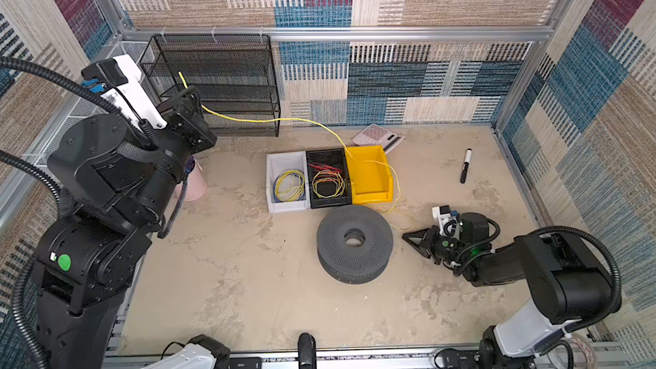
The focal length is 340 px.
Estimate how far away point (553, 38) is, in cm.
98.9
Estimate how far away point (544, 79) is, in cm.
103.4
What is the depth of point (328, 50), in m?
1.05
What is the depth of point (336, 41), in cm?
102.6
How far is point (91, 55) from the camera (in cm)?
84.9
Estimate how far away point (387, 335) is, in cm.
79.7
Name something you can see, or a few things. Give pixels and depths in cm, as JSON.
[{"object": "blue cable in white bin", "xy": [289, 185], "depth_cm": 101.6}, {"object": "grey perforated cable spool", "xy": [368, 260], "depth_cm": 84.9}, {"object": "black plastic bin", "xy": [327, 170], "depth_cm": 101.6}, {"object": "yellow cable in white bin", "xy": [290, 184], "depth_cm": 101.8}, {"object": "red cable in black bin", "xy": [324, 167], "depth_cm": 101.4}, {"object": "white plastic bin", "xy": [287, 182], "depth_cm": 106.5}]
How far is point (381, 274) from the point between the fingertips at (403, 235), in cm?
12.2
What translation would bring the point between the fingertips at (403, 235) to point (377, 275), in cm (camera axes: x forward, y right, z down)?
-4.3, -7.9, 9.5
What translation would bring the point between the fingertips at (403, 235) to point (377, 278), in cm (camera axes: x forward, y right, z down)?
-4.3, -7.9, 10.3
